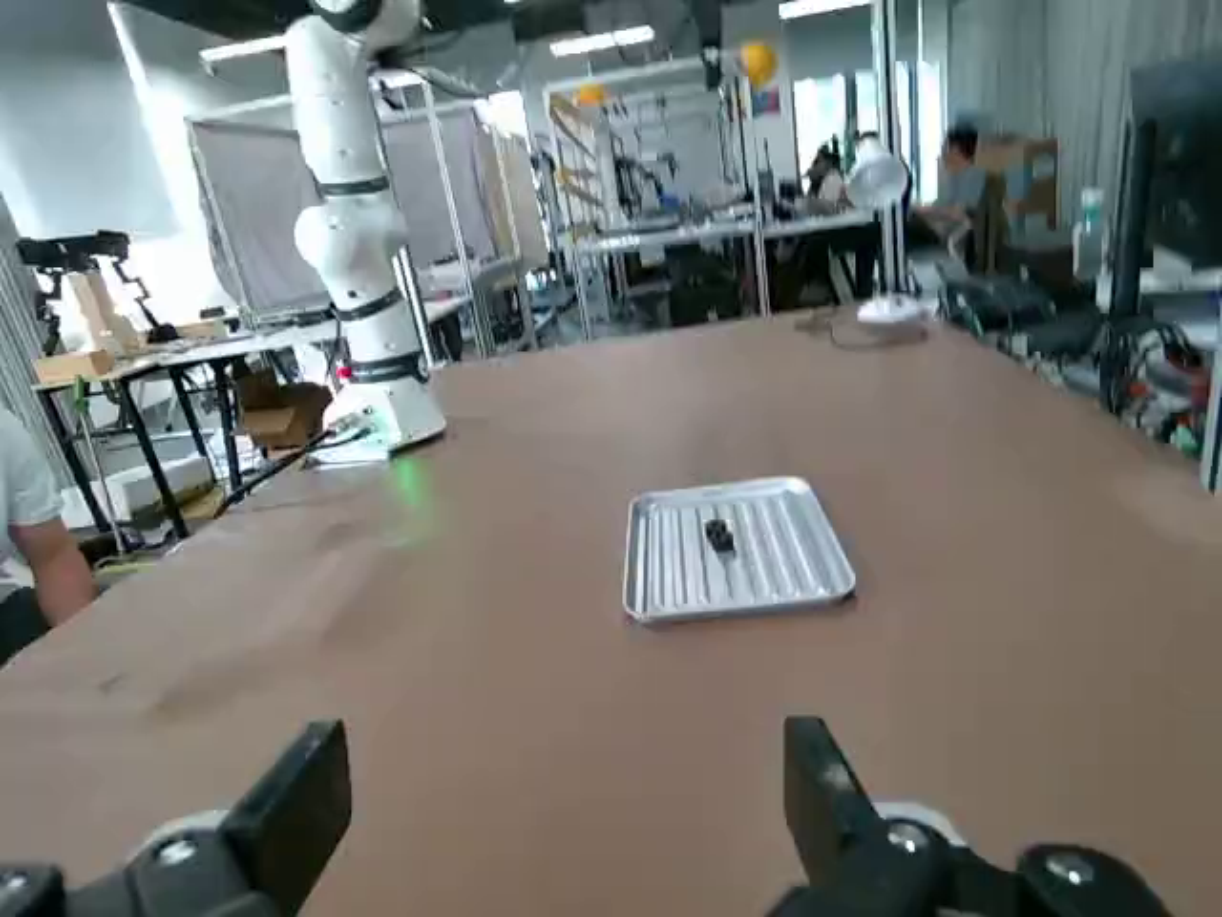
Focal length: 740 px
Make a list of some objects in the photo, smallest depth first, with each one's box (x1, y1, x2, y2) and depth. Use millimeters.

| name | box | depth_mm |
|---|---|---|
| silver metal tray | [624, 478, 855, 623] | 716 |
| small black object | [705, 518, 735, 554] | 735 |
| black computer monitor | [1113, 53, 1222, 315] | 1214 |
| white desk lamp | [846, 138, 926, 325] | 1412 |
| brown cardboard box | [34, 350, 116, 386] | 2903 |

